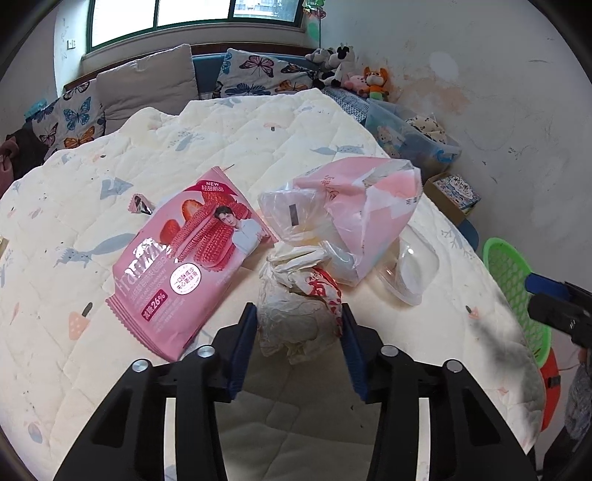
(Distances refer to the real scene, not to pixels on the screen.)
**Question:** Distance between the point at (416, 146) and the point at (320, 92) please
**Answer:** 54.7 centimetres

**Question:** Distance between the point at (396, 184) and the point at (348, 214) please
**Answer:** 4.4 centimetres

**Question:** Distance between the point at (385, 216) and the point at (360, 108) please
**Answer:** 118.1 centimetres

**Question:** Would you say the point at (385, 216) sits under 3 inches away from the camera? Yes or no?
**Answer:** No

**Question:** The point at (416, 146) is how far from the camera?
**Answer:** 73.9 centimetres

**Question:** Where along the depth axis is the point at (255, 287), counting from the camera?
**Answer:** 15.3 centimetres

